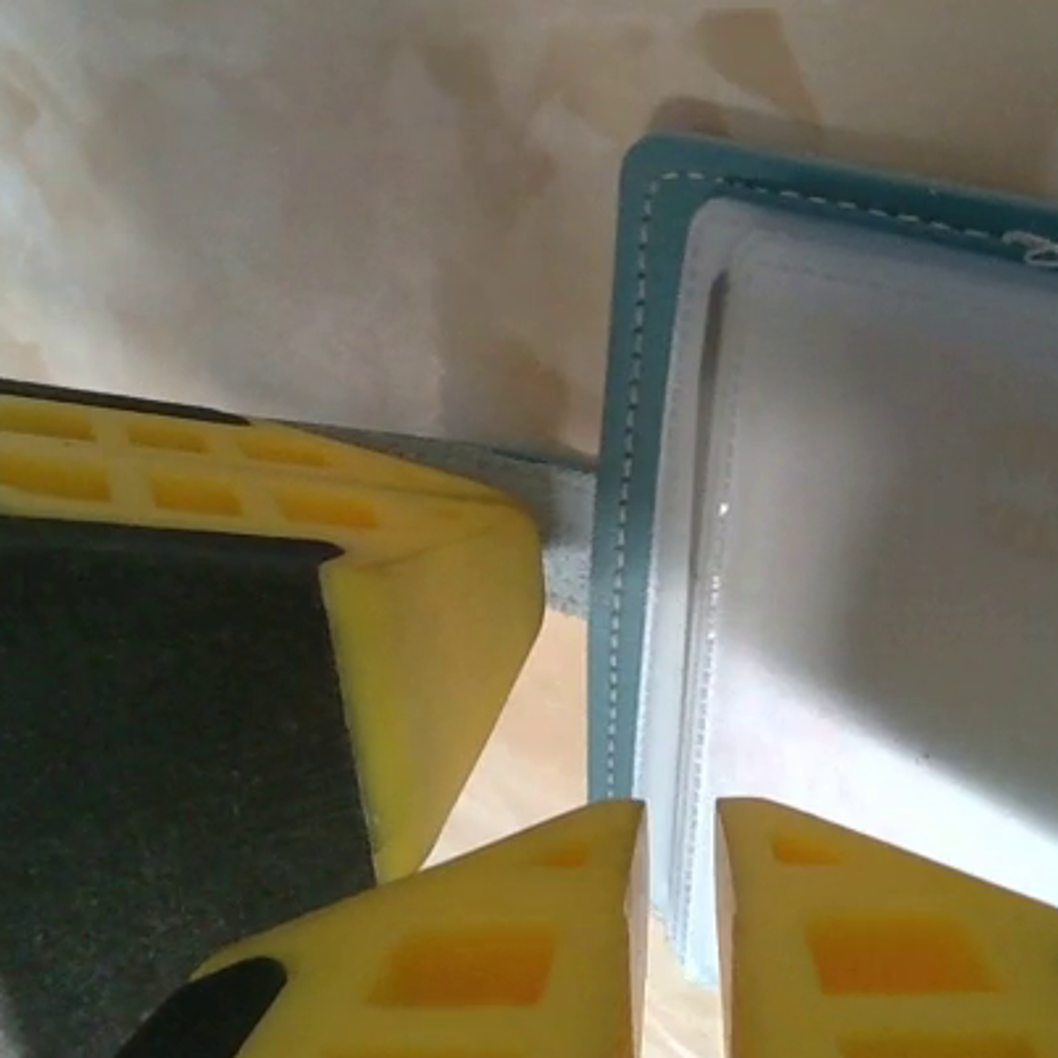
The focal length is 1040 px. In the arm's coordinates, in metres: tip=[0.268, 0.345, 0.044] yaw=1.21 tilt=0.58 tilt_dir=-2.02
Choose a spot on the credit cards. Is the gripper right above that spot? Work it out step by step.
Credit cards: at (1019, 577)
Going straight down, the gripper lands at: (798, 716)
Error right in the picture ~ 0.019 m
Error up in the picture ~ 0.022 m
Picture right, in the arm's axes = (cos(yaw), sin(yaw)) = (cos(1.21), sin(1.21)) = (0.353, 0.936)
Picture up, in the arm's axes = (-sin(yaw), cos(yaw)) = (-0.936, 0.353)
Move = error right * picture right + error up * picture up = 0.019 * (0.353, 0.936) + 0.022 * (-0.936, 0.353) = (-0.014, 0.026) m
Goal = tip + move = (0.268, 0.345) + (-0.014, 0.026) = (0.254, 0.371) m
Distance to move = sqrt((-0.014)**2 + 0.026**2) = 0.030 m
Lined up (within 0.02 m)? 0.030 >= 0.02, so no
